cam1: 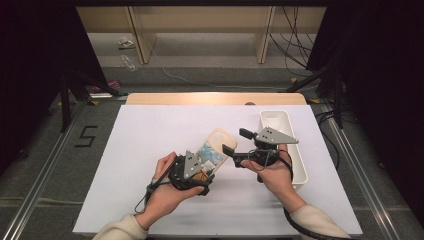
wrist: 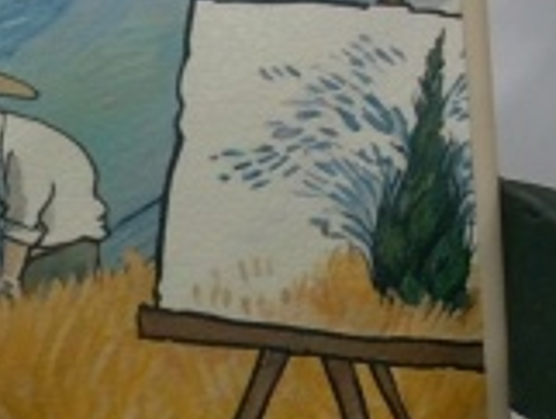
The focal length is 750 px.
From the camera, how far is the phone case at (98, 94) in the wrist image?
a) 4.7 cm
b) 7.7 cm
b
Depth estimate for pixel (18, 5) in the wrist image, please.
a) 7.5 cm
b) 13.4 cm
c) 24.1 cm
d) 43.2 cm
a
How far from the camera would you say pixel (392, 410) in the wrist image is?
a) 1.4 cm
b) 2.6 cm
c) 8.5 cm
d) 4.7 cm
c
